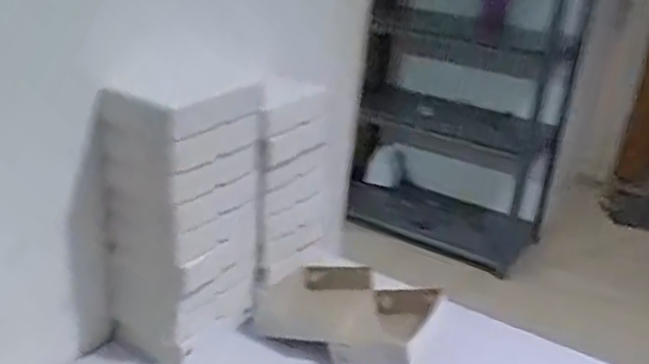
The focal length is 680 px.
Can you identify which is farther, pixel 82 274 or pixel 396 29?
pixel 396 29

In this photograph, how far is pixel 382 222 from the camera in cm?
259.5

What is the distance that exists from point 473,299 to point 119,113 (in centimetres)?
224.2

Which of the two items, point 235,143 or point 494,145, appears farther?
point 494,145

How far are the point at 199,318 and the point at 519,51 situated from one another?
1.504 m

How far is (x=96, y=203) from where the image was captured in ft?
2.773

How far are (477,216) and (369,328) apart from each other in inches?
71.48

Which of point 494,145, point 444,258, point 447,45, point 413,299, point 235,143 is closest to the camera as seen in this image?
point 235,143

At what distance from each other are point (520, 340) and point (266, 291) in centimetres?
38.5

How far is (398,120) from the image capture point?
7.701 ft

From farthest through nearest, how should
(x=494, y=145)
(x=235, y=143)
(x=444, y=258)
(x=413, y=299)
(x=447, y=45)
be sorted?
(x=444, y=258)
(x=494, y=145)
(x=447, y=45)
(x=413, y=299)
(x=235, y=143)

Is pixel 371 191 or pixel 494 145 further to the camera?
pixel 371 191

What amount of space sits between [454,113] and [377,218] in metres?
0.608

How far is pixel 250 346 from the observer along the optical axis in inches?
37.45

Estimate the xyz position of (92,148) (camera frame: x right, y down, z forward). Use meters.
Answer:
(-0.279, -0.041, 0.819)

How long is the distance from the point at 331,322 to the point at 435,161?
5.159 feet

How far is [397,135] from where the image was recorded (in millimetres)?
2453

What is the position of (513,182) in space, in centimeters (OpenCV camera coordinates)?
(68.6, 0.2, 250.0)

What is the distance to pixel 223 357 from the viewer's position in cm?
93.0

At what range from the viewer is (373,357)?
91.6cm

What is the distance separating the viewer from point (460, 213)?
2778mm

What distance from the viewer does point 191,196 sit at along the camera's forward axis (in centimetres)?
82.2

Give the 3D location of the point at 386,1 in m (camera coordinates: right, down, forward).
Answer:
(0.178, -0.519, 1.970)
